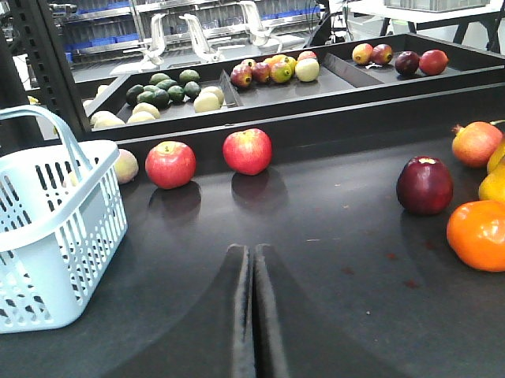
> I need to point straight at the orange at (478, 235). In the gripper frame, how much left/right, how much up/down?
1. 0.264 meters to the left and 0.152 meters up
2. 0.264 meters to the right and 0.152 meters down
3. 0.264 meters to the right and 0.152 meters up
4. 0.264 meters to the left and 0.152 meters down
2.
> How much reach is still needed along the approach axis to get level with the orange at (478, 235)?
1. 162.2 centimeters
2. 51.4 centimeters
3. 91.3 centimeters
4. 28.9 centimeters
4.
